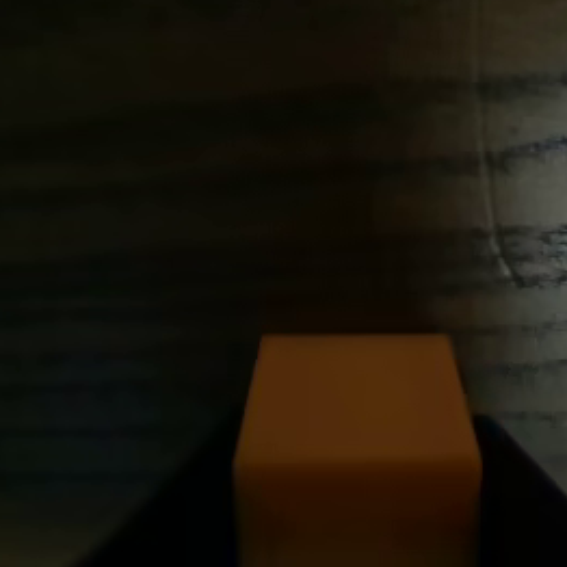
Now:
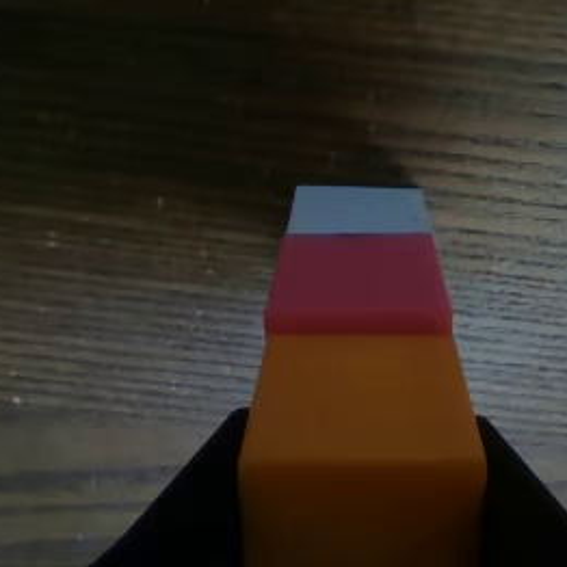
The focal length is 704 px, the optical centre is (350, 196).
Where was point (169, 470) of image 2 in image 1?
on the gripper
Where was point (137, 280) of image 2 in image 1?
out of view
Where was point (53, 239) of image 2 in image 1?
out of view
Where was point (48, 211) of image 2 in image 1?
out of view
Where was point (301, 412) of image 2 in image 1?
on the gripper
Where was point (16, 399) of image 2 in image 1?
out of view
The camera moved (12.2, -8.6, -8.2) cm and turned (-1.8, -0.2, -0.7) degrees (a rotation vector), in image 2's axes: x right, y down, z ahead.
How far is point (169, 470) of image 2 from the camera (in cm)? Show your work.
Match in image 1: it moves with the camera, so can't triangulate
Estimated depth ≈ 7.8 cm
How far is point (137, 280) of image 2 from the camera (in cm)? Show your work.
Match in image 1: out of view, so can't triangulate
Estimated depth ≈ 15.0 cm
